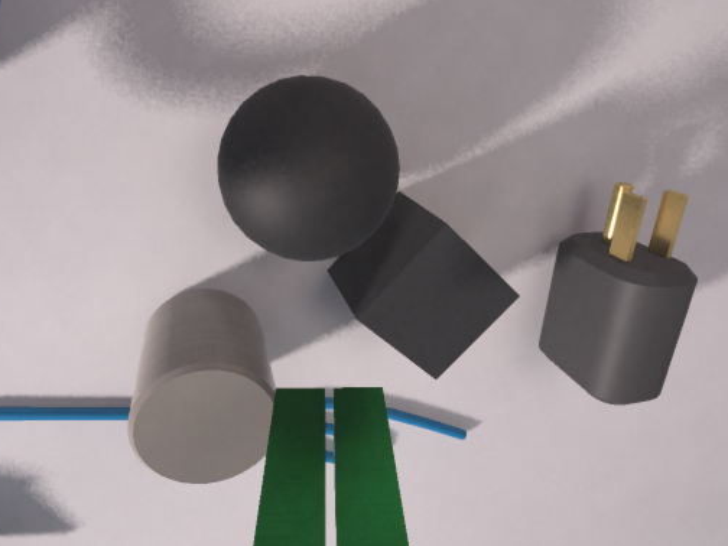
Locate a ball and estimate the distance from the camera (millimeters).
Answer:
(308, 168), 92 millimeters

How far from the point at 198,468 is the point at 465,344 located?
0.071m

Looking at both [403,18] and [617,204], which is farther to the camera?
[617,204]

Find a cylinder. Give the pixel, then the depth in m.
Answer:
(202, 389), 0.104 m

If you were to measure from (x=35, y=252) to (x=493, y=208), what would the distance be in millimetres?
124

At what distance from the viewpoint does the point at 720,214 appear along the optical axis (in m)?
0.181

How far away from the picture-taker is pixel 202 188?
126 millimetres

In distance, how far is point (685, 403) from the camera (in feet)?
0.711

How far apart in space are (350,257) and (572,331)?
0.071 metres

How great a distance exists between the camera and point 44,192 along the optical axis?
0.115 metres

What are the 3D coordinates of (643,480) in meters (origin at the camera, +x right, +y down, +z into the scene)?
(0.120, 0.090, 0.230)

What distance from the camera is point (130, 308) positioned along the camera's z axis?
0.132 meters

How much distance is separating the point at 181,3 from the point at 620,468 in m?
0.233

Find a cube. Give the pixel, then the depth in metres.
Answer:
[421,288], 0.120 metres

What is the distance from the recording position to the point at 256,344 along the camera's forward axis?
0.121m

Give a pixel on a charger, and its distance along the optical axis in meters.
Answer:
(620, 302), 0.138 meters

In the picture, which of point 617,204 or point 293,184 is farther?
point 617,204

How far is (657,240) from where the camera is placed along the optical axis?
14.6 centimetres

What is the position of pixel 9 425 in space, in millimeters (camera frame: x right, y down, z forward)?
(-99, 43, 134)

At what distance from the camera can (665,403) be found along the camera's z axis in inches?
8.38

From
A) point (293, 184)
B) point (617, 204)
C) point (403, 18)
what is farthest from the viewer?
point (617, 204)
